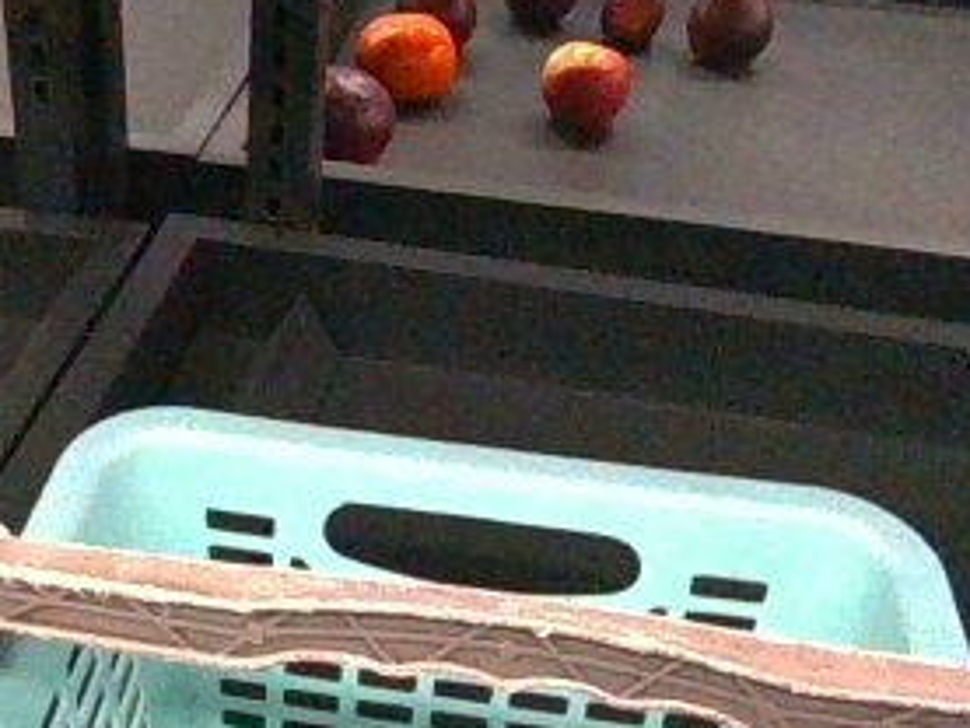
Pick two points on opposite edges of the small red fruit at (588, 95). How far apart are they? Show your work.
True span: about 7.8 cm
Opposite edges: (588, 43), (588, 134)
Span in pixels = 134 - 43 = 91 px
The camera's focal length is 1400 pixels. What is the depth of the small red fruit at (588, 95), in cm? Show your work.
Depth = focal length * true span / span in pixels = 1400 * 7.8 / 91 = 120.0 cm
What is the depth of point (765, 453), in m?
0.79
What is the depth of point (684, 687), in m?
0.24
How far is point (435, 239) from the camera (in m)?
0.95
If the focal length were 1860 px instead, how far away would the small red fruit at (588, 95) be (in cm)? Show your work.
Depth = focal length * true span / span in pixels = 1860 * 7.8 / 91 = 159.4 cm
